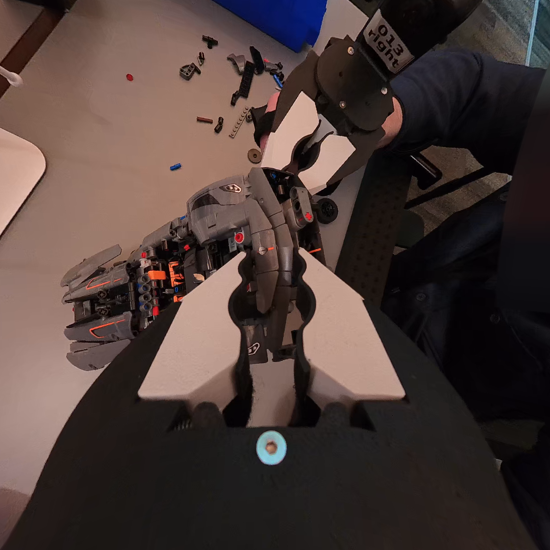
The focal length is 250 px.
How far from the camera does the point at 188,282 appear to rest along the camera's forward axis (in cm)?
18.6

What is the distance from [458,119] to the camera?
0.373 m

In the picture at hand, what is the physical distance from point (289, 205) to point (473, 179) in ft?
2.743

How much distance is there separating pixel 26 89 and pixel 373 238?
1.740 feet

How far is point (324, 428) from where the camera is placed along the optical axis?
2.12 inches

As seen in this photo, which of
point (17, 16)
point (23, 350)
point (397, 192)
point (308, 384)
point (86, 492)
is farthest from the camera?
point (397, 192)

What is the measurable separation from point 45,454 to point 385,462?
390 mm

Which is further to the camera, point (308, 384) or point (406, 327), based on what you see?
point (406, 327)

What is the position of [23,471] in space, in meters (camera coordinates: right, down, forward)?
(-0.271, 0.212, 0.261)

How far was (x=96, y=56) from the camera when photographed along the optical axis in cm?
33.5

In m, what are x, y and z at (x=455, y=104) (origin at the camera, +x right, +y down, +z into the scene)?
(0.259, -0.244, 0.356)

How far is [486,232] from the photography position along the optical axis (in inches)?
14.08

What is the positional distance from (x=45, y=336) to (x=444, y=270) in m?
0.550

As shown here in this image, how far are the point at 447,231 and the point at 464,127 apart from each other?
0.513 feet

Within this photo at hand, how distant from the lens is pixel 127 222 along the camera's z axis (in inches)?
12.84

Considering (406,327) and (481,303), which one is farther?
(406,327)

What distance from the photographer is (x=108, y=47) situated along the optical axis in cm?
34.2

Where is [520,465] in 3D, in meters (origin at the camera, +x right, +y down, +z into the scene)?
(0.286, 0.222, 0.286)

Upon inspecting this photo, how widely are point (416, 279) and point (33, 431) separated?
56.7 cm

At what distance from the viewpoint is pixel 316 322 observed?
84mm

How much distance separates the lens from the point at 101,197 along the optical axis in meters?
0.318

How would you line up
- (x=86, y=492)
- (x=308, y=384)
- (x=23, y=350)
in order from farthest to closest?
(x=23, y=350), (x=308, y=384), (x=86, y=492)

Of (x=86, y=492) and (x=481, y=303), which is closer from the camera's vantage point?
(x=86, y=492)
